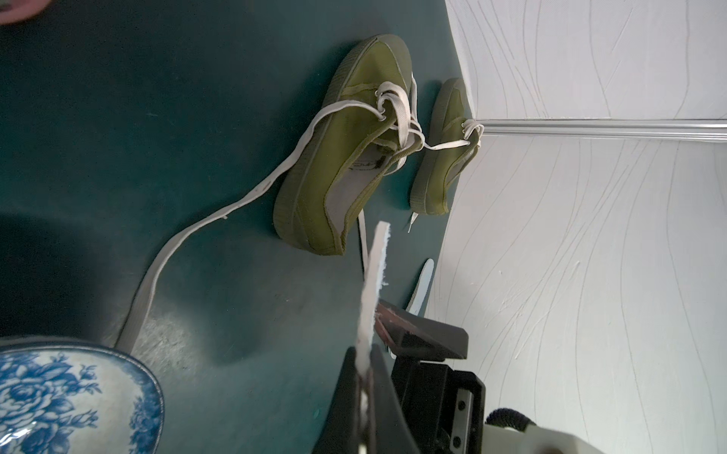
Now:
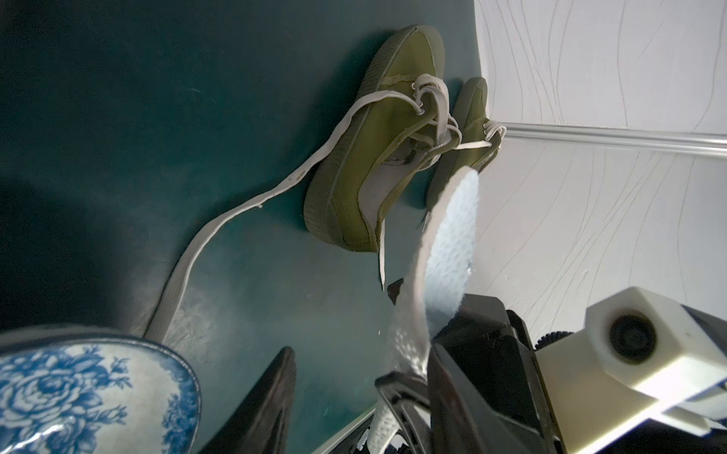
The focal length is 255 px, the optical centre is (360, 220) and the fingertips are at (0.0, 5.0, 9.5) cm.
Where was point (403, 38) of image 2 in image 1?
[364, 49]
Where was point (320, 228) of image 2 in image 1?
[289, 234]
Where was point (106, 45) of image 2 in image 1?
[61, 82]
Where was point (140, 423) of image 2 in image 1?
[110, 425]
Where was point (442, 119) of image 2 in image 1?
[403, 124]
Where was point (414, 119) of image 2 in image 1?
[376, 125]
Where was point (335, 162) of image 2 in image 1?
[300, 171]
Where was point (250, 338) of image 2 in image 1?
[226, 344]
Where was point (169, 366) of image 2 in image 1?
[128, 370]
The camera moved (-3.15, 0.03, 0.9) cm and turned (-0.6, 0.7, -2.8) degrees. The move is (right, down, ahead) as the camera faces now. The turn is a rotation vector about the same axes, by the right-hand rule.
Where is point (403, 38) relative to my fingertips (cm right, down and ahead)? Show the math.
Same point in image 1: (364, 49)
Lens distortion: small
Without the rotation = (364, 49) rotated by (0.6, -0.7, 2.8) degrees = (369, 45)
Parallax in x = 369 - 403 = -34 px
Pixels from centre = 369 - 360 = 9 px
Depth = (focal length × move right - pixels from centre × move ahead) / parallax = (255 × (-3.15) - 9 × 0.9) / (-34) = (-803.25 - 8.1) / (-34) = -811.35 / (-34) = 23.9 cm
Right of the camera ≈ 4.1 cm
Down from the camera ≈ -16.0 cm
From the fingertips = (right, down, depth) - fingertips = (4.1, -16.0, 23.9) - (0.0, 5.0, 9.5) = (4.1, -21.0, 14.4) cm
Would the fingertips close on that exact spot? no
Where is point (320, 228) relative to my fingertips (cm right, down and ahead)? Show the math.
Same point in image 1: (289, 234)
Lens distortion: small
Without the rotation = (289, 234) rotated by (0.6, -0.7, 2.8) degrees = (285, 228)
Parallax in x = 285 - 320 = -35 px
Pixels from centre = 285 - 360 = -75 px
Depth = (focal length × move right - pixels from centre × move ahead) / parallax = (255 × (-3.15) - (-75) × 0.9) / (-35) = (-803.25 - (-67.5)) / (-35) = -735.75 / (-35) = 21.0 cm
Right of the camera = (x - centre x) × depth / focal length = (320 - 360) × 21.0 / 255 = -3.3 cm
Down from the camera = (y - centre y) × depth / focal length = (228 - 220) × 21.0 / 255 = 0.7 cm
From the fingertips = (right, down, depth) - fingertips = (-3.3, 0.7, 21.0) - (0.0, 5.0, 9.5) = (-3.3, -4.3, 11.5) cm
Would the fingertips close on that exact spot? no
